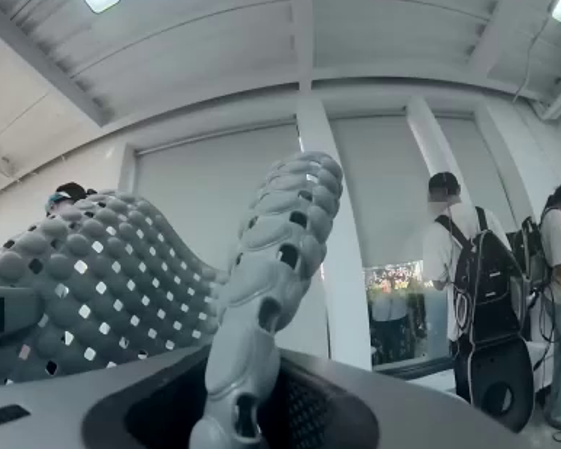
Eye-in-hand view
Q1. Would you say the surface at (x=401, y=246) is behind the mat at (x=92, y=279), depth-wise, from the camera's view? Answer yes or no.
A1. yes

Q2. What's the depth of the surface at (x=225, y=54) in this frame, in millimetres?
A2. Around 1318 mm.

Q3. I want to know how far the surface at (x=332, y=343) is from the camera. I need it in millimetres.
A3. Close to 1216 mm.

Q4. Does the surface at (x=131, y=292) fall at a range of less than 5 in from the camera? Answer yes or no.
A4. no

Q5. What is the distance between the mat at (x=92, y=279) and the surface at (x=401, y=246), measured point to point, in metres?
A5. Around 1.64 m.

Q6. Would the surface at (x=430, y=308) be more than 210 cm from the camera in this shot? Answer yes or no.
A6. no

